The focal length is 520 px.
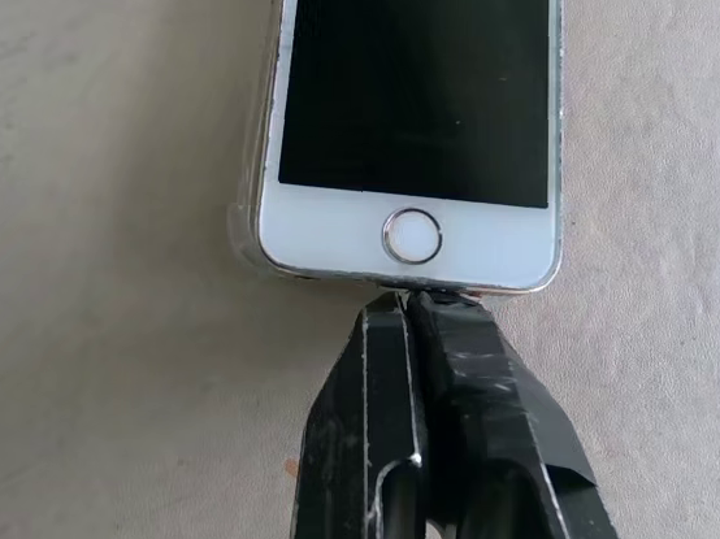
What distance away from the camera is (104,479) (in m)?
0.090

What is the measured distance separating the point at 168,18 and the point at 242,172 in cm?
3.5

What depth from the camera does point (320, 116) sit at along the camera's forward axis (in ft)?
0.293

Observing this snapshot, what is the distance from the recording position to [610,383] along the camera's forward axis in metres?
0.107

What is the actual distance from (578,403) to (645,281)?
3.1 cm

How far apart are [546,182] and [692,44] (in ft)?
0.204

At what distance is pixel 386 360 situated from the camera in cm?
6.9

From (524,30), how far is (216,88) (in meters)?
0.062

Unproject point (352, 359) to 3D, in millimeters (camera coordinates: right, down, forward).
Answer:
(-1, 12, 71)

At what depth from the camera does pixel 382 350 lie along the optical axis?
7.2cm

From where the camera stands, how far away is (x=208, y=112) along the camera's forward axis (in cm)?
10.0

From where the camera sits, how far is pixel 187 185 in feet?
0.321

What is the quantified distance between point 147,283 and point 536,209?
73 mm

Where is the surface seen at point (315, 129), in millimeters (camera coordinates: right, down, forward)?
(-8, -24, 89)

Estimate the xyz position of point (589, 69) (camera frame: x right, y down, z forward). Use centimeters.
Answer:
(5.2, -4.6, 11.6)

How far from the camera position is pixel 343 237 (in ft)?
0.290

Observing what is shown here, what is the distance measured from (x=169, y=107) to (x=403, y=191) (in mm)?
49

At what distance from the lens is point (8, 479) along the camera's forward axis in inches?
3.45
